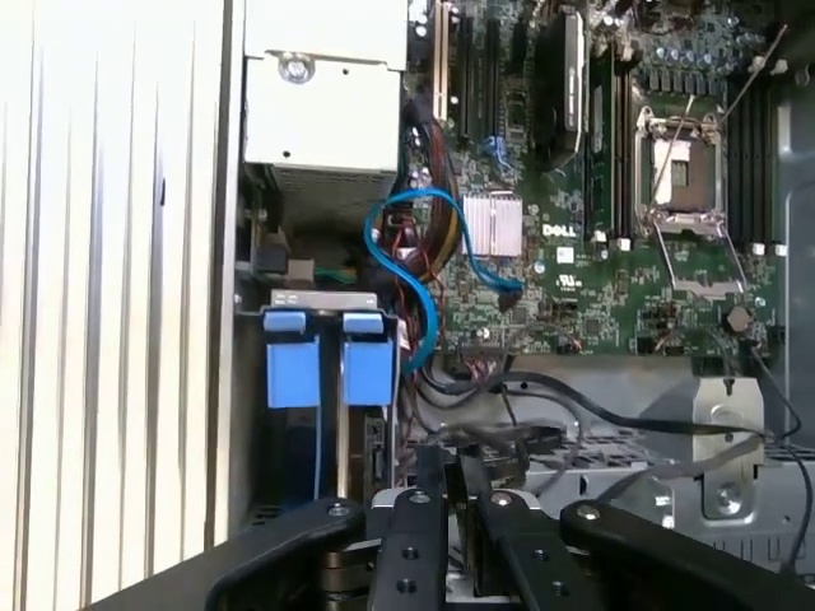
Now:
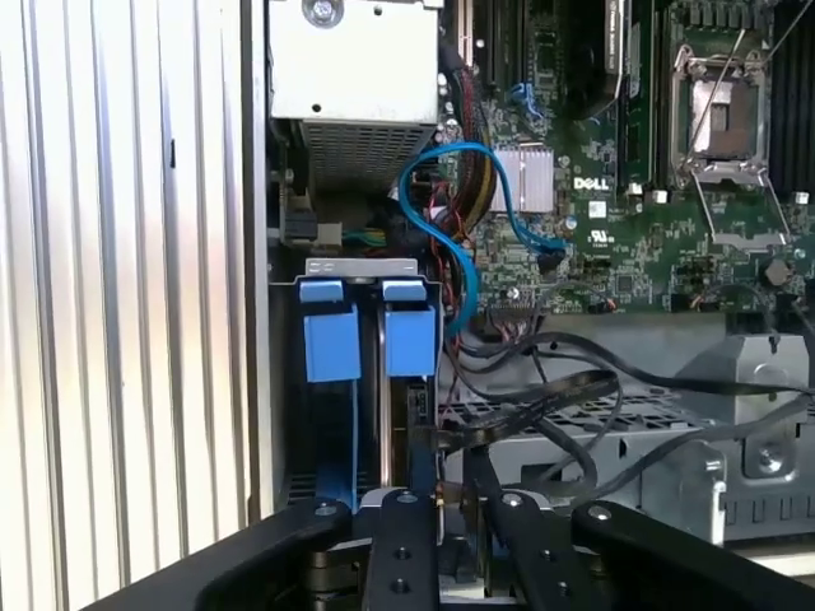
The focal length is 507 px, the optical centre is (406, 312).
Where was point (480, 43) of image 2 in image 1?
[454, 100]
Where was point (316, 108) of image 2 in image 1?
[286, 155]
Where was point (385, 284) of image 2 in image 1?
[345, 316]
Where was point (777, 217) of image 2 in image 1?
[735, 266]
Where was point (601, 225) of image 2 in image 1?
[569, 270]
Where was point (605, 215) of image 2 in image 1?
[573, 261]
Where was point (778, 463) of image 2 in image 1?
[737, 505]
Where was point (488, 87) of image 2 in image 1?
[461, 139]
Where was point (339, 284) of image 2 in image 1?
[302, 315]
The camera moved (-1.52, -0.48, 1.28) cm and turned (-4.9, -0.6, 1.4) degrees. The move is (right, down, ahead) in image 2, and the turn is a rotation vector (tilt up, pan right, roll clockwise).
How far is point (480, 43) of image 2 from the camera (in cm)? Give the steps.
Match in image 1: (454, 100)
Lens distortion: small
Without the rotation = (454, 100) rotated by (4.9, 0.6, -1.4) degrees = (455, 46)
Parallax in x = 455 − 480 = -25 px
Pixels from centre = 455 − 406 = 49 px
Depth = (focal length × move right − pixels from centre × move ahead) / parallax = (507 × (-1.52) − 49 × 1.28) / (-25) = (-770.64 − 62.72) / (-25) = -833.36 / (-25) = 33.3 cm
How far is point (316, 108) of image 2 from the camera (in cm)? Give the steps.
Match in image 1: (286, 155)
Lens distortion: small
Without the rotation = (286, 155) rotated by (4.9, 0.6, -1.4) degrees = (284, 110)
Parallax in x = 284 − 316 = -32 px
Pixels from centre = 284 − 406 = -122 px
Depth = (focal length × move right − pixels from centre × move ahead) / parallax = (507 × (-1.52) − (-122) × 1.28) / (-32) = (-770.64 − (-156.16)) / (-32) = -614.48 / (-32) = 19.2 cm
